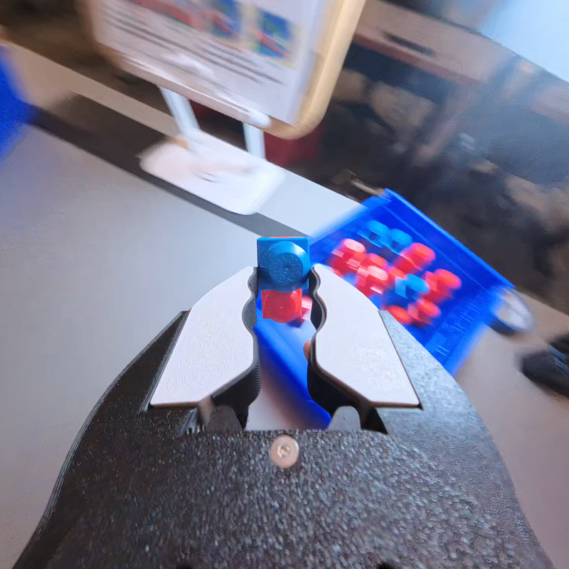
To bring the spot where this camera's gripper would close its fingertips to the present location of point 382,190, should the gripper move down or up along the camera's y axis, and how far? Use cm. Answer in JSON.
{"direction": "up", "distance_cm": 66.1}

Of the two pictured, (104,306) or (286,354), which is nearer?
(286,354)

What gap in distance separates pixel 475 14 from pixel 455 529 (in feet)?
8.396

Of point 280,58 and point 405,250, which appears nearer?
point 280,58

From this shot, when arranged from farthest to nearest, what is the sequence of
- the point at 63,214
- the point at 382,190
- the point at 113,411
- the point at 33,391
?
the point at 382,190 > the point at 63,214 > the point at 33,391 > the point at 113,411

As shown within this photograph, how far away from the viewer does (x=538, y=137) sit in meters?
1.290

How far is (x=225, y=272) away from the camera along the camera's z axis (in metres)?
0.373

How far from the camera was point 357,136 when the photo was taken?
2054 mm

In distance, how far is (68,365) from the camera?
0.278 metres

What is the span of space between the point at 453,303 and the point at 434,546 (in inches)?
16.61

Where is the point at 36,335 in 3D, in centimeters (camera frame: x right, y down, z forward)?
(-29.9, 6.2, 28.7)

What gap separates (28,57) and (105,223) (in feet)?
1.870

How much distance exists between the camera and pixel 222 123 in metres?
1.845

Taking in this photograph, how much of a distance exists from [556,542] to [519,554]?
0.474m

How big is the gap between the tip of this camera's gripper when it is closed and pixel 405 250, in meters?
0.309

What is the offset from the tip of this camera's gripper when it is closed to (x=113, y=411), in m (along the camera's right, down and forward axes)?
(-0.043, 0.041, -0.084)

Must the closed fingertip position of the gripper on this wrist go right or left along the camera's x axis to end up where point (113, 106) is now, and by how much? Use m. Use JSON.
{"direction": "left", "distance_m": 0.377}

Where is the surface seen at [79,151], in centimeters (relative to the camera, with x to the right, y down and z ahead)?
(-38.2, -24.7, 44.4)

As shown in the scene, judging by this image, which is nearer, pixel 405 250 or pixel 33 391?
pixel 33 391

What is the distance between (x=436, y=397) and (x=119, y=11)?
51.1cm

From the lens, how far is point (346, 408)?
61mm

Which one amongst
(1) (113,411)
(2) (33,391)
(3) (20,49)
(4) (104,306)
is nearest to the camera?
(1) (113,411)

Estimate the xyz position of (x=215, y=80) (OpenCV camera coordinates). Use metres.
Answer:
(-0.091, -0.267, 0.312)

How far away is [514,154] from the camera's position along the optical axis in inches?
55.78

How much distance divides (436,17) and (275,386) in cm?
240.6

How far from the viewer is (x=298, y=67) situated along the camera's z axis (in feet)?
0.913

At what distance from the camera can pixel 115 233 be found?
373 mm
